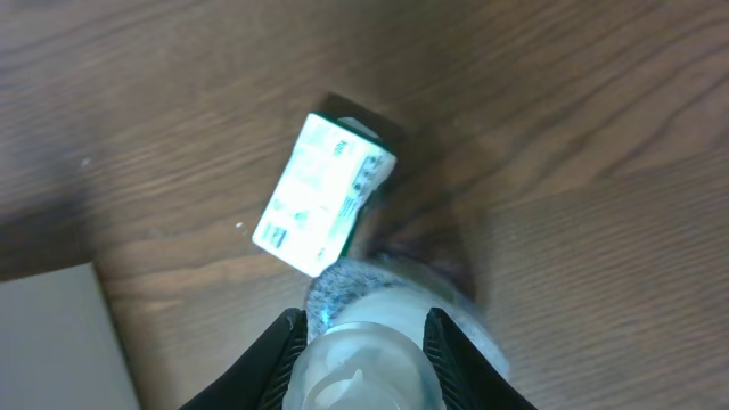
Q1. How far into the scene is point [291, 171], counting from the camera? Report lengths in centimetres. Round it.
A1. Point [291, 171] sits about 22 centimetres away.

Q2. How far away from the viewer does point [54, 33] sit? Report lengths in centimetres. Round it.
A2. Estimated at 27 centimetres.

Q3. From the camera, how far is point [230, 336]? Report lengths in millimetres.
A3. About 255 millimetres.

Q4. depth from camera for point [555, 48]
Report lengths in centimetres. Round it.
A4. I'd estimate 22 centimetres.

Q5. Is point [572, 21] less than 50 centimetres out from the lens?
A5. Yes.

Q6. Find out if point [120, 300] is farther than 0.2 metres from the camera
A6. Yes.

